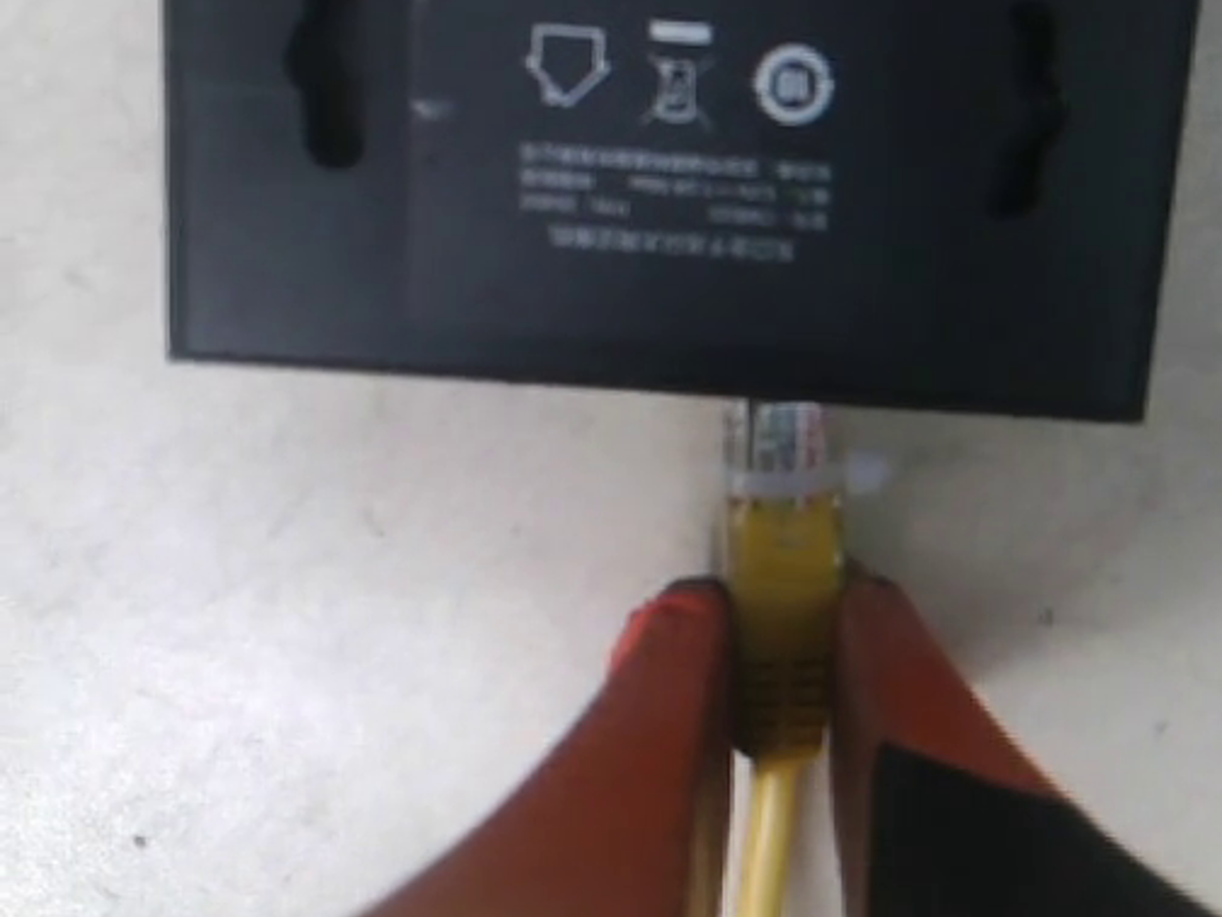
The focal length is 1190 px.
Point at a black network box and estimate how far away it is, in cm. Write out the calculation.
Pixel: (653, 137)
Edges: (166, 121), (1181, 121)
Size in the image = 1181 - 166 = 1015 px
Physical size ≈ 8.1 cm
Distance = focal length × physical size / size in the image = 1190 × 8.1 / 1015 = 9.5 cm
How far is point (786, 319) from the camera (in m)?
0.099
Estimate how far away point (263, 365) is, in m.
0.099
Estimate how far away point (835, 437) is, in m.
0.120
